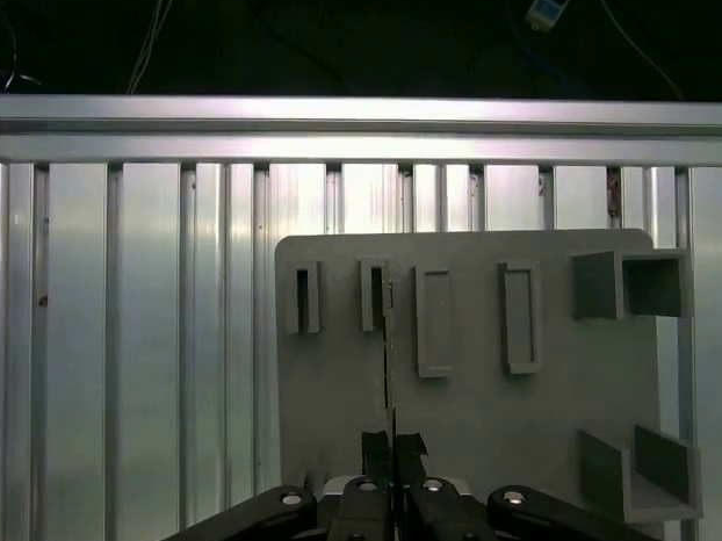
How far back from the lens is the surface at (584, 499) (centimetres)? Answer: Approx. 24.3 centimetres.
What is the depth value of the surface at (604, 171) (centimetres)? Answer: Approx. 25.9 centimetres.
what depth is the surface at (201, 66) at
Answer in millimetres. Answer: Approx. 1098 millimetres.
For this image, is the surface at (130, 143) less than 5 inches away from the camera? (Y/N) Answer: N.
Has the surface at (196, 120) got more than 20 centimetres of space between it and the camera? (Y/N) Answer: Y.
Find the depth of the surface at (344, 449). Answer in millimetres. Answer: Approx. 241 millimetres.
